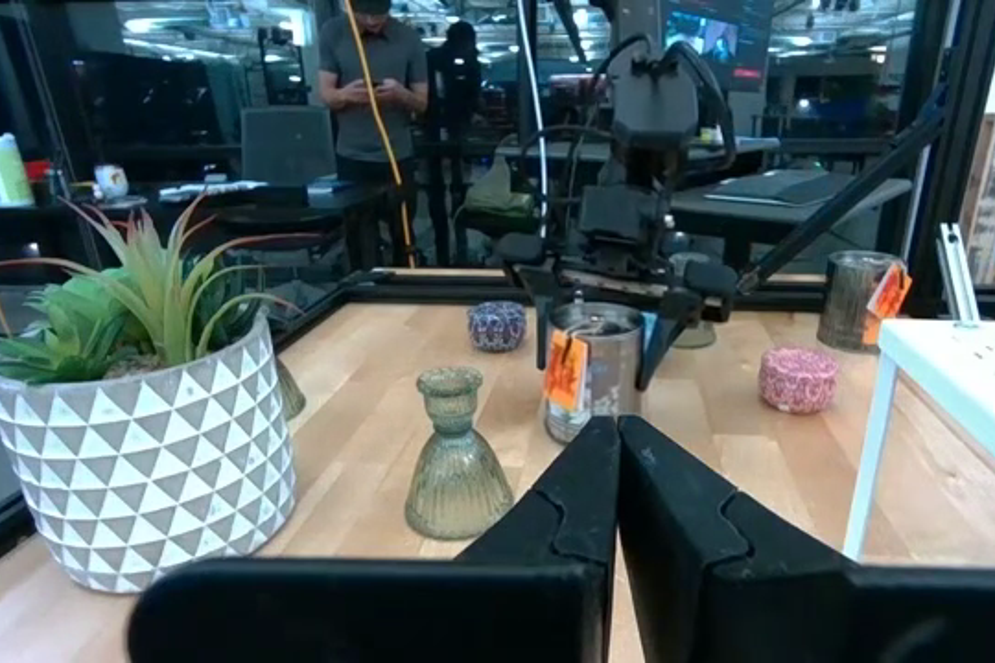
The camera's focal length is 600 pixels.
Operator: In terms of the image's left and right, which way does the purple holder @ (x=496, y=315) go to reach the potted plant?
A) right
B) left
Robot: B
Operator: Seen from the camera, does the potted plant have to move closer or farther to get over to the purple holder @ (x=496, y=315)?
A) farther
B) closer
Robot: A
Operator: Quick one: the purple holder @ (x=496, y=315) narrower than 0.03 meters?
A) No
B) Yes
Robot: A
